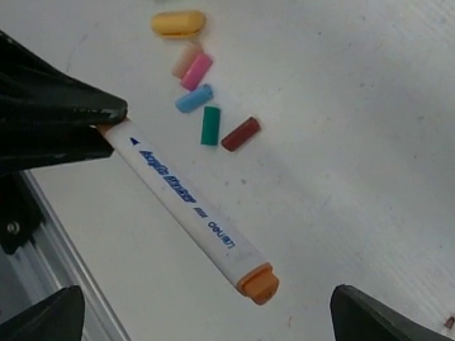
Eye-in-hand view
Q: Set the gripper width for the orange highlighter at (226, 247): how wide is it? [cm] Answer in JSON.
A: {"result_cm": 1.2}
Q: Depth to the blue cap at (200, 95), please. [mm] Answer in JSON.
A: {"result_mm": 394}
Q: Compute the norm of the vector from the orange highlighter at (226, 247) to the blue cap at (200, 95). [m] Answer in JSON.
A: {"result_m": 0.258}
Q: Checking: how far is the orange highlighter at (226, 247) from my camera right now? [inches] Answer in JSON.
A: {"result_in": 6.1}
